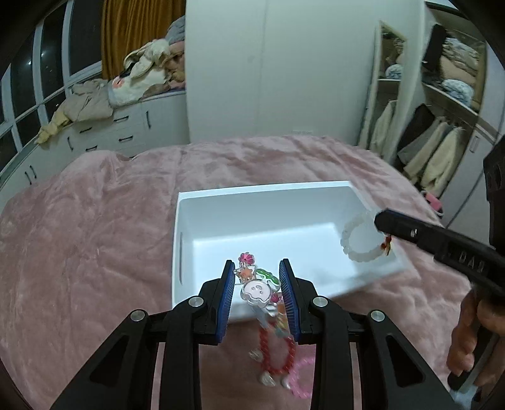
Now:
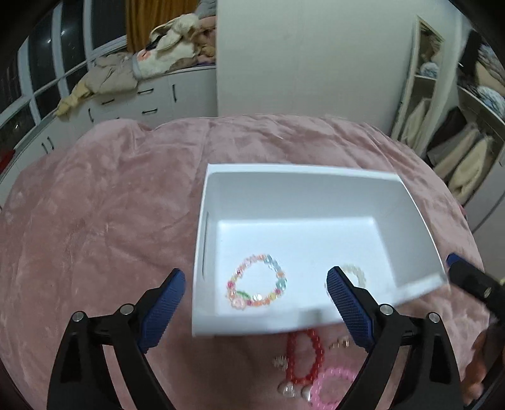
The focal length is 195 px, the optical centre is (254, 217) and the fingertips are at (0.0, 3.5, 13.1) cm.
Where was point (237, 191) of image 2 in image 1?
[204, 214]
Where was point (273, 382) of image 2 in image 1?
[252, 373]
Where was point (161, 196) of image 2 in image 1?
[142, 221]
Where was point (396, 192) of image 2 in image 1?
[348, 197]
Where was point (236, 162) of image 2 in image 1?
[204, 187]
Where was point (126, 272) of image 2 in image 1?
[118, 287]
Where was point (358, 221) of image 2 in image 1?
[317, 227]
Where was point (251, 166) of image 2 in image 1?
[216, 191]
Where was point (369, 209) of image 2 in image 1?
[327, 215]
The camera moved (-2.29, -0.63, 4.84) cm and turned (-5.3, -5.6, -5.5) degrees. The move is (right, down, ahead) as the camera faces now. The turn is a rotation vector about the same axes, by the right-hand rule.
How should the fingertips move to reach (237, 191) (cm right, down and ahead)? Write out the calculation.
Same point in image 1: (204, 214)
Lens distortion: too large to triangulate
Depth by eye ~ 24.6 cm
Right of the camera = (x - centre x) * depth / focal length = (237 - 254) * 24.6 / 195 = -2.1 cm
Down from the camera = (y - centre y) * depth / focal length = (191 - 217) * 24.6 / 195 = -3.3 cm
From the fingertips = (right, down, depth) - fingertips = (-2.1, -3.3, 24.6) - (0.0, 3.5, 13.1) = (-2.1, -6.8, 11.5) cm
Would the fingertips close on that exact spot? no
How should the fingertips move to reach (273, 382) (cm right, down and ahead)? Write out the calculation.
Same point in image 1: (252, 373)
Lens distortion: too large to triangulate
Depth by eye ~ 16.3 cm
Right of the camera ~ 2.1 cm
Down from the camera ~ 19.0 cm
From the fingertips = (right, down, depth) - fingertips = (2.1, 19.0, 16.3) - (0.0, 3.5, 13.1) = (2.1, 15.5, 3.2) cm
Would the fingertips close on that exact spot? no
